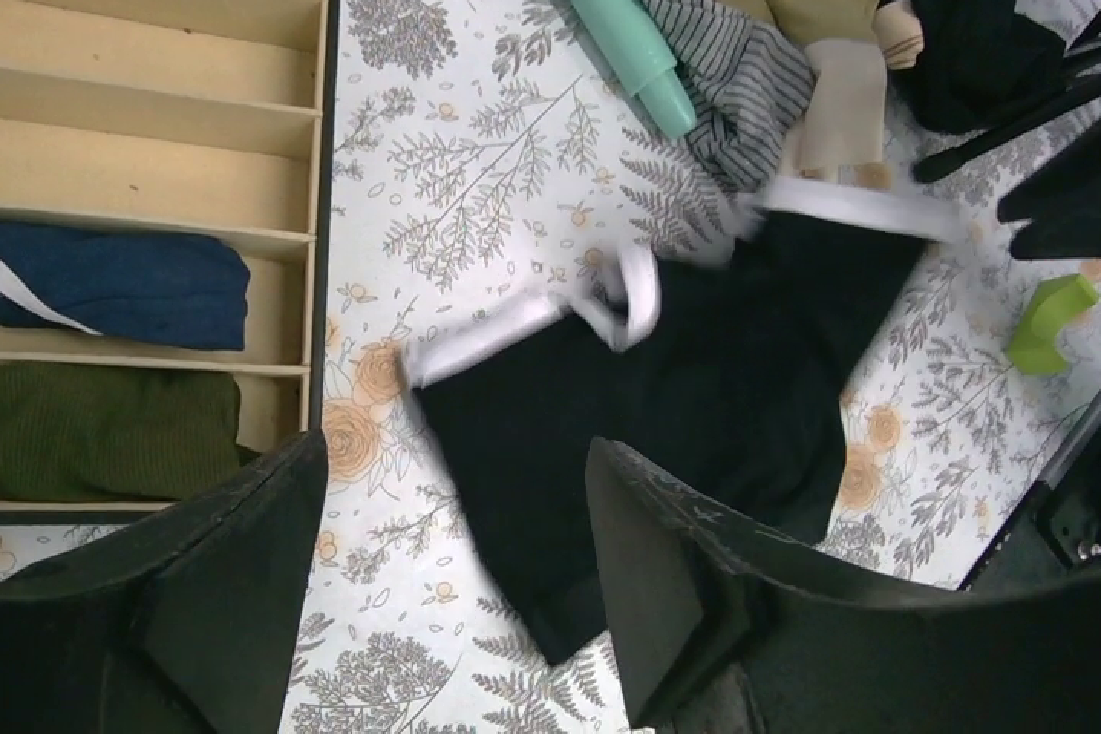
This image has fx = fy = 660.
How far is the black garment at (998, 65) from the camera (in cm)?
41.1
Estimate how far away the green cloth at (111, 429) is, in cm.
25.9
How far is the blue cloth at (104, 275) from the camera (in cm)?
26.8
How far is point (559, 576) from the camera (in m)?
0.346
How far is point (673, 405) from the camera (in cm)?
38.1
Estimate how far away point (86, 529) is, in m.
0.293
